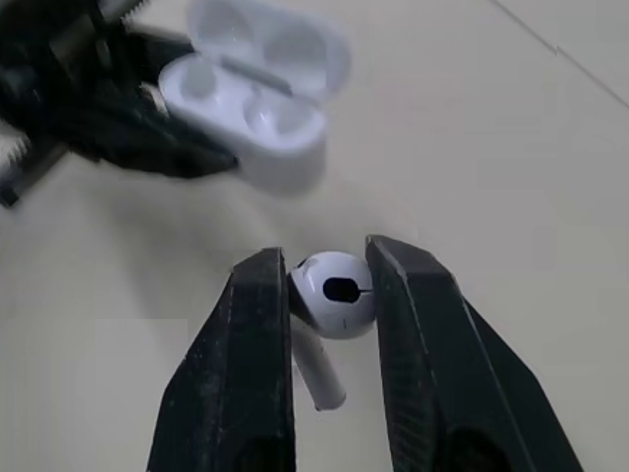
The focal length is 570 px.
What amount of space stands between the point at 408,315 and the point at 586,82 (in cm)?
31.7

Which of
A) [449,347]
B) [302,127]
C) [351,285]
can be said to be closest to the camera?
[449,347]

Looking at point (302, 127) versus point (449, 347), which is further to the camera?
point (302, 127)

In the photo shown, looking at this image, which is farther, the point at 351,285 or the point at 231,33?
the point at 231,33

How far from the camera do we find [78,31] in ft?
0.561

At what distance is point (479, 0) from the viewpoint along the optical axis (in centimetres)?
38.3

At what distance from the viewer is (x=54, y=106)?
17.8cm

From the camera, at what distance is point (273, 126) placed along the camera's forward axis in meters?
0.159

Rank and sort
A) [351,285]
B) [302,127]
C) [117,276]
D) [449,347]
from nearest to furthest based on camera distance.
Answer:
[449,347] < [351,285] < [302,127] < [117,276]

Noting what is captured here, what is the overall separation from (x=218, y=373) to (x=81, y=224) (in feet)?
0.829

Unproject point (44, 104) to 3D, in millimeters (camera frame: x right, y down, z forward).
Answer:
(-89, -43, 178)

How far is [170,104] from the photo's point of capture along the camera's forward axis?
16.2 centimetres

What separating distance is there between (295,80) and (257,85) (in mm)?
11

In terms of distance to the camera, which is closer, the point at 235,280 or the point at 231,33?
the point at 235,280

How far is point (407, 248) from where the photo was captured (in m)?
0.095

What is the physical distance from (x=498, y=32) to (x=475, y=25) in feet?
0.053

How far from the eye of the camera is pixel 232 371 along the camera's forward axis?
0.066m

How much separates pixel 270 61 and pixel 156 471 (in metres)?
0.130

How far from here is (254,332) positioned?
72 millimetres

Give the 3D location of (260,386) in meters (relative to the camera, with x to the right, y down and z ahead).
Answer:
(-0.006, 0.017, 0.065)

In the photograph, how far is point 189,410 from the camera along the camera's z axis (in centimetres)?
6.5

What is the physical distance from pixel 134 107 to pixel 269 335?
12.2cm

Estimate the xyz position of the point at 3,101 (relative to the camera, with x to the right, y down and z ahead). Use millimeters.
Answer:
(-103, -44, 178)
